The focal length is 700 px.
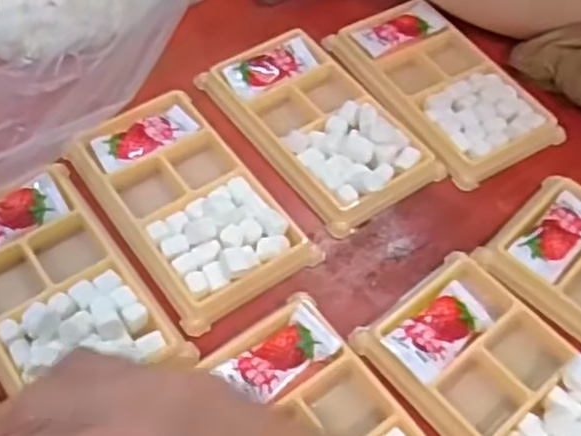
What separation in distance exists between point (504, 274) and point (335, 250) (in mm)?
86

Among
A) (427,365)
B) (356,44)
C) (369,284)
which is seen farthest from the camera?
(356,44)

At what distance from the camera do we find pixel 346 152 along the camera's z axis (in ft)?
1.290

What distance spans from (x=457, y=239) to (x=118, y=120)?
7.76 inches

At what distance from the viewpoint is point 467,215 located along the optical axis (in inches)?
15.45

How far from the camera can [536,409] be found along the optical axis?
1.064 ft

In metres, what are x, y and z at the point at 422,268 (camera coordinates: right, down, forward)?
(0.068, 0.026, 0.369)

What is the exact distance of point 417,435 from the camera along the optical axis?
30.7cm

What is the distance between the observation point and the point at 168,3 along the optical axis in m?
0.409

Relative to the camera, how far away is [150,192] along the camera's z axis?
377mm

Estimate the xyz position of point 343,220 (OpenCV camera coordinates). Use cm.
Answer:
(2.8, 0.1, 37.0)

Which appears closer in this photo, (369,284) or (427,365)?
(427,365)

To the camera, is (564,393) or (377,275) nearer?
(564,393)

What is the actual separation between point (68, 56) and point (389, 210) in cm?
19.3

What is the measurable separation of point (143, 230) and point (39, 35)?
0.500ft

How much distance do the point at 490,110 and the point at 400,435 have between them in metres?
0.206

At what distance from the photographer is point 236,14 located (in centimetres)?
47.2

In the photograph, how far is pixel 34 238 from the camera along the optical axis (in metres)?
0.345

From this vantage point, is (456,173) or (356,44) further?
(356,44)

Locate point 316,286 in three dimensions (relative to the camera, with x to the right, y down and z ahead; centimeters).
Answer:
(1.3, 3.5, 35.7)

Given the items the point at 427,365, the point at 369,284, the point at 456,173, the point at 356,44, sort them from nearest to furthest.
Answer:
the point at 427,365 < the point at 369,284 < the point at 456,173 < the point at 356,44

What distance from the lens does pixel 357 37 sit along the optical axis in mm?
447

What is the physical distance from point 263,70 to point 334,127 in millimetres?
60
